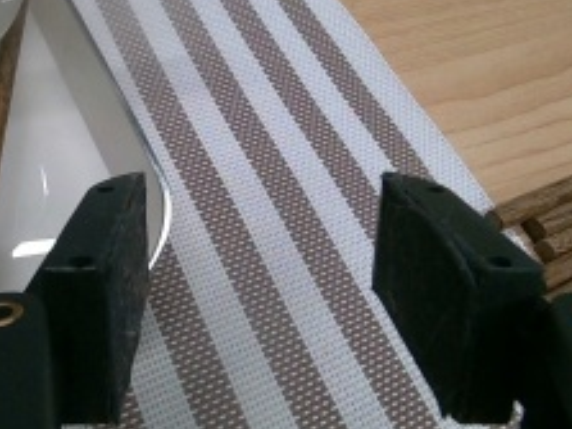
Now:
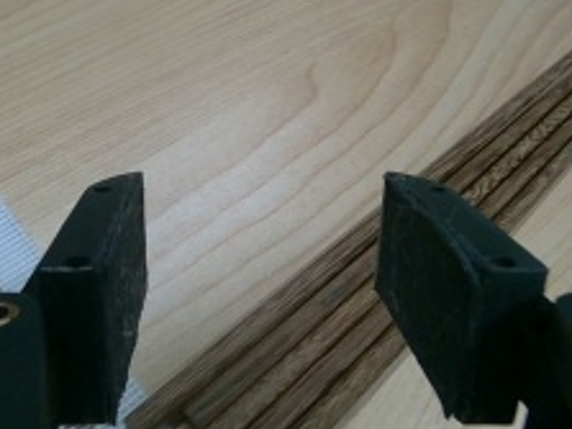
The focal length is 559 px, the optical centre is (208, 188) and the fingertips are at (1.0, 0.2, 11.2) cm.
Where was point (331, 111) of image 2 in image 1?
out of view
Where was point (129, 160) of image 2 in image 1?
[468, 50]
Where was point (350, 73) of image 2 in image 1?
out of view
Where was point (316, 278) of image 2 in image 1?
out of view
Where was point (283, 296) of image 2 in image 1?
out of view
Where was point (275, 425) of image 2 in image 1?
out of view
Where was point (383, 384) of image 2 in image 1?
out of view
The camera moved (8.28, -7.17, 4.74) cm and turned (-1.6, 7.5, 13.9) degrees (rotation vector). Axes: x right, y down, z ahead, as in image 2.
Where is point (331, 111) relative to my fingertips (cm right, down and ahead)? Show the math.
Same point in image 1: out of view, so can't triangulate
Depth ≈ 20.6 cm
Right of the camera = (x - centre x) · depth / focal length = (331 - 208) · 20.6 / 559 = 4.5 cm
Down from the camera = (y - centre y) · depth / focal length = (111 - 188) · 20.6 / 559 = -2.8 cm
From the fingertips = (right, down, depth) - fingertips = (4.5, -2.8, 20.6) - (1.0, 0.2, 11.2) = (3.5, -3.0, 9.4) cm
Would closing now pinch that exact spot? no
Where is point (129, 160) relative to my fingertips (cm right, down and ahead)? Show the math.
Same point in image 1: (468, 50)
Lens distortion: small
With the camera's turn undone = (468, 50) rotated by (1.6, -7.5, -13.9) degrees = (346, -8)
Disparity in x = 346 - 129 = 217 px
Pixels from centre = 346 - 208 = 138 px
Depth = (focal length · move right - pixels from centre · move ahead) / disparity = (559 · 8.28 - 138 · 4.74) / 217 = (4628.52 - 654.12) / 217 = 3974.4 / 217 = 18.3 cm
Right of the camera = (x - centre x) · depth / focal length = (129 - 208) · 18.3 / 559 = -2.6 cm
Down from the camera = (y - centre y) · depth / focal length = (160 - 188) · 18.3 / 559 = -0.9 cm
From the fingertips = (right, down, depth) - fingertips = (-2.6, -0.9, 18.3) - (1.0, 0.2, 11.2) = (-3.6, -1.1, 7.1) cm
Would closing now pinch that exact spot? no
